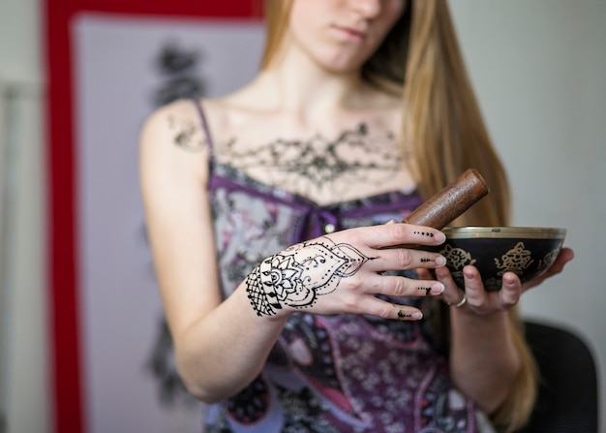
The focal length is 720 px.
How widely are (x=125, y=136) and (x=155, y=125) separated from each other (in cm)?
109

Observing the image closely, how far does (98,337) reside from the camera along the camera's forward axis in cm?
231

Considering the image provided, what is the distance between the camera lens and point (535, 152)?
242 centimetres

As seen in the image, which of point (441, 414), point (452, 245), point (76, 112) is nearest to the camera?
point (452, 245)

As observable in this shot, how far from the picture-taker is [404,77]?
4.93 feet

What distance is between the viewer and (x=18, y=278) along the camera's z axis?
2.35m

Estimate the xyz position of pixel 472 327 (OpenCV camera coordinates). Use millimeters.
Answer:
(259, 169, 1098)

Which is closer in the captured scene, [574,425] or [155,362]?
[574,425]

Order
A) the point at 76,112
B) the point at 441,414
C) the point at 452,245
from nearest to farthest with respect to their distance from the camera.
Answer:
the point at 452,245
the point at 441,414
the point at 76,112

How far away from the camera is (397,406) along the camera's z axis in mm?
1157

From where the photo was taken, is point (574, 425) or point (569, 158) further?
point (569, 158)

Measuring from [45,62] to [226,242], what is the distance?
4.58 feet

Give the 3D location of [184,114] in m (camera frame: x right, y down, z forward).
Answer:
(-0.22, -0.19, 1.32)

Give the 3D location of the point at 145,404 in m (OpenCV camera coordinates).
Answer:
(-0.51, 0.61, 2.33)

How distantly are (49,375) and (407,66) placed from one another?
160 centimetres

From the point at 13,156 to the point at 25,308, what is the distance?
0.50m

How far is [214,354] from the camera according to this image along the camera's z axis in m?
1.00

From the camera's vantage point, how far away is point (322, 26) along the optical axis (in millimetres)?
1251

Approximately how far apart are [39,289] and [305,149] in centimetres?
143

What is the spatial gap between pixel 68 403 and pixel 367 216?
5.00 feet

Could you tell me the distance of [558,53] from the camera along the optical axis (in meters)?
2.40

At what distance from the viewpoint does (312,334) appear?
117 cm

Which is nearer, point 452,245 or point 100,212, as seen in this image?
point 452,245
